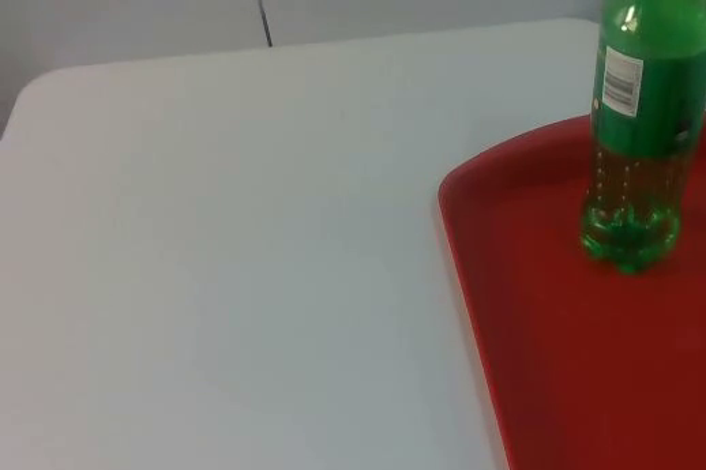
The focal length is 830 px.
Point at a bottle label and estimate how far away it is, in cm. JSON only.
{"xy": [649, 101], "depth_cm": 43.5}
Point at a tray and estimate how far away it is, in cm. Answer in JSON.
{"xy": [683, 405], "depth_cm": 47.1}
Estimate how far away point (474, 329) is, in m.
0.495
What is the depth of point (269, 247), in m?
0.569
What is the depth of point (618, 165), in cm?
47.8
